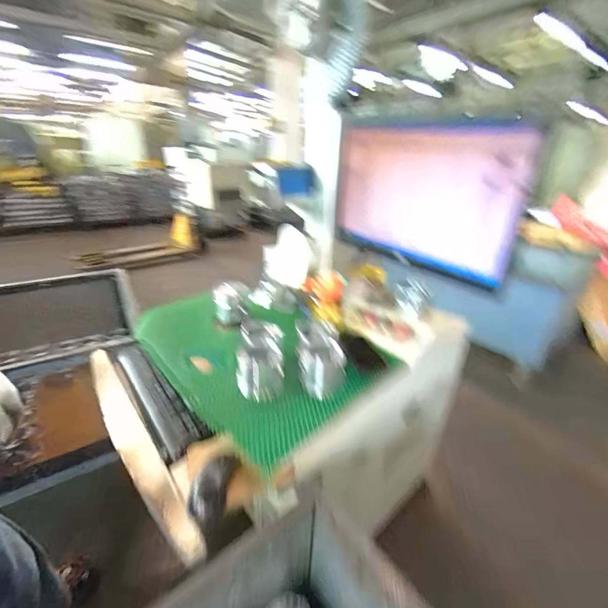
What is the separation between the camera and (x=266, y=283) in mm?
982

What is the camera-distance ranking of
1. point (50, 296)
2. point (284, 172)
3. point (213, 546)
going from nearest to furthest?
1. point (213, 546)
2. point (284, 172)
3. point (50, 296)

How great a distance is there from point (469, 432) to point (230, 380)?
2006 millimetres

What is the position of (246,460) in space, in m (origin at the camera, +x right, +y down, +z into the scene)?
(-0.101, 0.277, 0.553)

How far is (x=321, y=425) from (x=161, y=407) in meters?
0.362

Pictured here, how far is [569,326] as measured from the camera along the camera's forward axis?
199.9 centimetres

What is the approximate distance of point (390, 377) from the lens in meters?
0.726

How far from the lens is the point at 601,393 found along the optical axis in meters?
1.819

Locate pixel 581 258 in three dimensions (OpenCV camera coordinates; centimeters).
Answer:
(173.8, -28.8, 194.9)

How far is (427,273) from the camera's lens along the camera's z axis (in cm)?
70.1

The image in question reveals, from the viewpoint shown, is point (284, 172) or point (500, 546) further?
point (500, 546)

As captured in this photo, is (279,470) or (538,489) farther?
(538,489)

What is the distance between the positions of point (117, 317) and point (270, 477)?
1370 mm

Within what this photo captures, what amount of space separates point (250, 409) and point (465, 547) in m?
1.981

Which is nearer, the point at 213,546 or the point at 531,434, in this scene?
the point at 213,546

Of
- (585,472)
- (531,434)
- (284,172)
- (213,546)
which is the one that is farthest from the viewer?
(531,434)

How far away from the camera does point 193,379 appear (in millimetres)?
708

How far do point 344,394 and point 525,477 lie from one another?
1.887 metres

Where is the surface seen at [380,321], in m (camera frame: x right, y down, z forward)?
(0.206, 0.047, 0.838)

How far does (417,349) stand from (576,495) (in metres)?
1.745

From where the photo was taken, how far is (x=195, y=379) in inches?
27.78

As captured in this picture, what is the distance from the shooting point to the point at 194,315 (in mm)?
925

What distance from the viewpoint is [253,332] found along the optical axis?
73.9cm
